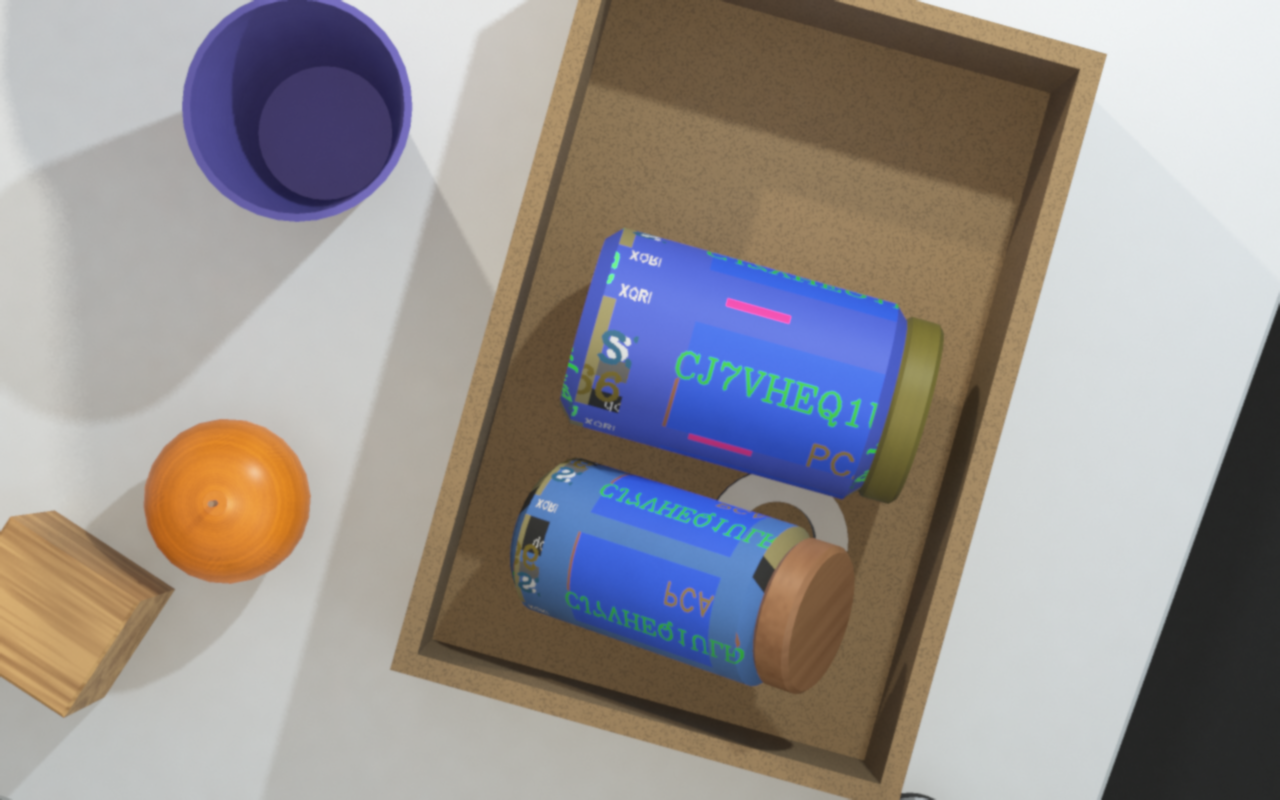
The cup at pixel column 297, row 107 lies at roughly 1065 mm from the camera.
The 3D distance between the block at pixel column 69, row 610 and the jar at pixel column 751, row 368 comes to 274 mm.
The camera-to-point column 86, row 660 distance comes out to 988 mm.
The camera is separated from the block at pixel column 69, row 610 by 988 mm.
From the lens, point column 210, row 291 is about 1068 mm away.
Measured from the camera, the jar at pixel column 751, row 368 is 985 mm away.
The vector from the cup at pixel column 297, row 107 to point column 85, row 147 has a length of 89 mm.
